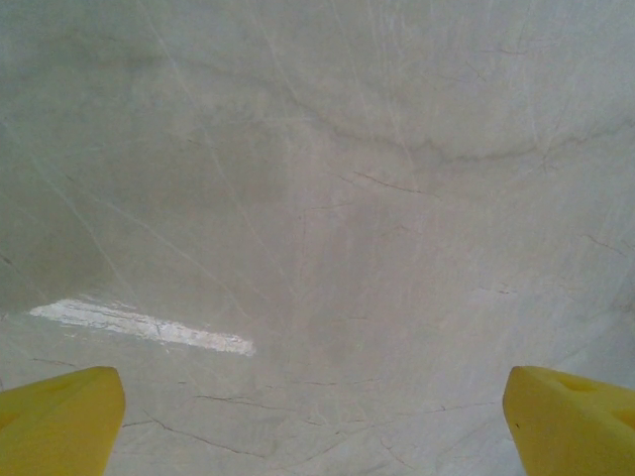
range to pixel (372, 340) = 17 cm
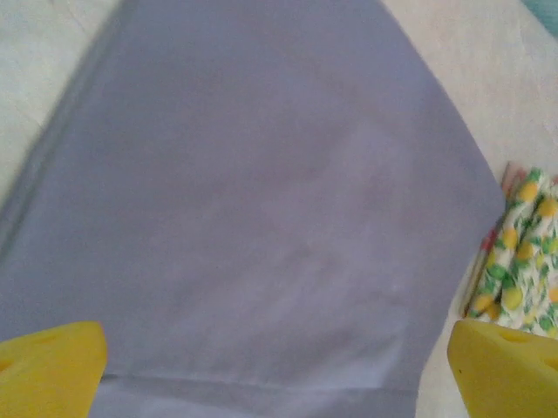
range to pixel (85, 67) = 19 cm
